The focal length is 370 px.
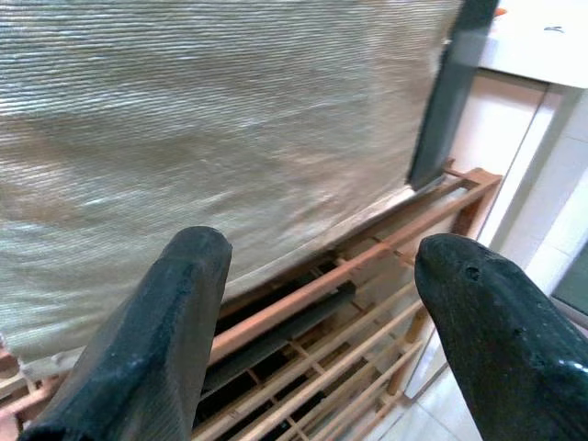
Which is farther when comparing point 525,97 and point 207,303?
point 525,97

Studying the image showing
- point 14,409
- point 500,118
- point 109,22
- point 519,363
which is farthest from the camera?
point 500,118

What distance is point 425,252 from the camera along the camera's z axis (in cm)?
9.4

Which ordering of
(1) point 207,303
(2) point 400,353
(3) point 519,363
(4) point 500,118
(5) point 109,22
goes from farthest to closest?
(2) point 400,353, (4) point 500,118, (5) point 109,22, (1) point 207,303, (3) point 519,363

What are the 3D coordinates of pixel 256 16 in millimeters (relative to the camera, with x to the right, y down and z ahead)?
(-18, -94, 175)

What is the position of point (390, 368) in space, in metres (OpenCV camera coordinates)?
(0.182, 0.292, 0.690)

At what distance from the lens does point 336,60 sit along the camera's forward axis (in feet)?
0.731

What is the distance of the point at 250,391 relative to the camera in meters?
0.415

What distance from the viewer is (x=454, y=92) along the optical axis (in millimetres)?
357

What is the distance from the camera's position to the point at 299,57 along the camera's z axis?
203 millimetres

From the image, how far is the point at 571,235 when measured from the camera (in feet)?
3.061

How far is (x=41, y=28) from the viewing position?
0.419ft

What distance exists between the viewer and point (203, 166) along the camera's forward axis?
0.195m

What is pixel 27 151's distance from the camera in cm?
14.2

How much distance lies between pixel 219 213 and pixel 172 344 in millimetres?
160

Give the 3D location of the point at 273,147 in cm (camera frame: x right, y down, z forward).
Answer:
(-1.3, -4.0, 22.1)

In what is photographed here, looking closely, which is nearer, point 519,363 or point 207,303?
point 519,363

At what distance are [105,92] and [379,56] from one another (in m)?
0.176

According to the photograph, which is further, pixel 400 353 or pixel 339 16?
pixel 400 353

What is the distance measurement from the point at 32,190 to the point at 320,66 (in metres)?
0.159

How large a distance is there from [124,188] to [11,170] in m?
0.043

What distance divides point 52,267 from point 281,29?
0.161 meters

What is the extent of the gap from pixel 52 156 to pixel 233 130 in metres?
0.084
